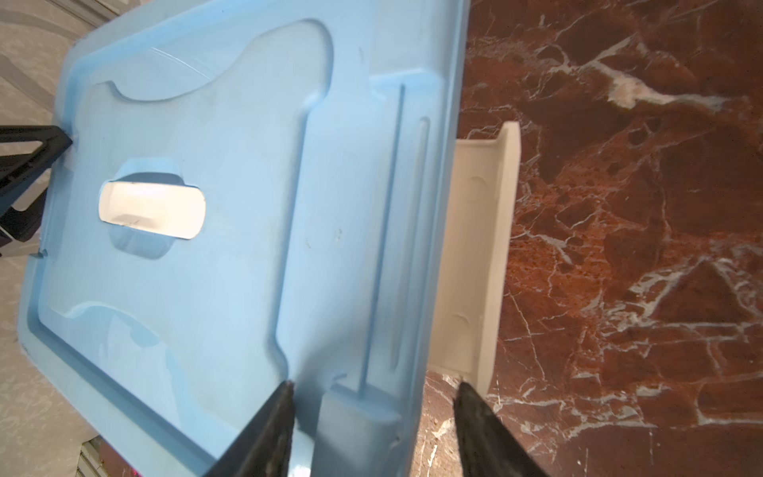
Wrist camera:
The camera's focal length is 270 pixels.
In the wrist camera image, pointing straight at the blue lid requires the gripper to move up.
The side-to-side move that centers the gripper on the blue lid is 3.5 cm left.
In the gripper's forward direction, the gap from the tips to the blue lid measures 6.6 cm.
